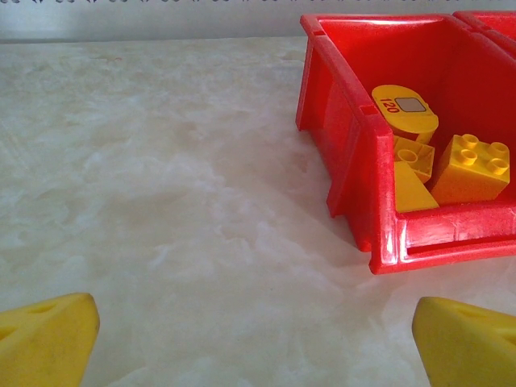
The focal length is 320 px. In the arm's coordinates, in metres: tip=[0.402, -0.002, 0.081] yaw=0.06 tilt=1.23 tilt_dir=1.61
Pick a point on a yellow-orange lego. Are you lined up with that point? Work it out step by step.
Yellow-orange lego: pixel (472, 172)
Spot straight below the gripper: (247, 377)
Gap right in the picture: about 0.128 m
Gap up in the picture: about 0.097 m
Picture right, in the arm's axes = (cos(yaw), sin(yaw)) = (cos(0.06), sin(0.06)) = (0.998, 0.060)
Picture up, in the arm's axes = (-sin(yaw), cos(yaw)) = (-0.060, 0.998)
Move = gap right * picture right + gap up * picture up = 0.128 * (0.998, 0.060) + 0.097 * (-0.060, 0.998) = (0.122, 0.104) m
Target = tip + move = (0.402, -0.002) + (0.122, 0.104) = (0.524, 0.102) m
Length of the move = sqrt(0.122^2 + 0.104^2) = 0.160 m
Lined up (within 0.02 m)? 0.160 >= 0.02, so no
